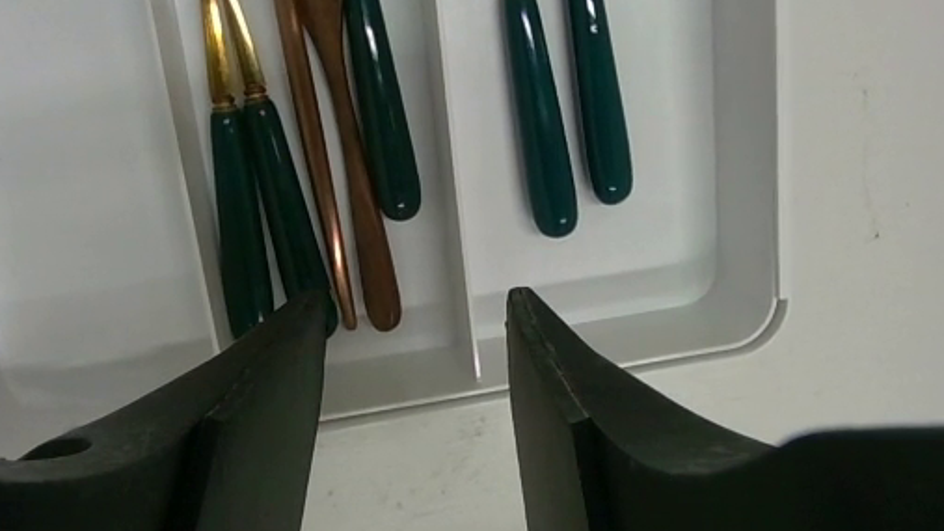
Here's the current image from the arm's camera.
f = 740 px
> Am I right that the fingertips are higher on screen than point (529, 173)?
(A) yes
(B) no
B
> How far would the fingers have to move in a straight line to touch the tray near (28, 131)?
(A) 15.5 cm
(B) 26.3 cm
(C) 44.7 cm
A
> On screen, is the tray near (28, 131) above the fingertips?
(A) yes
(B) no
A
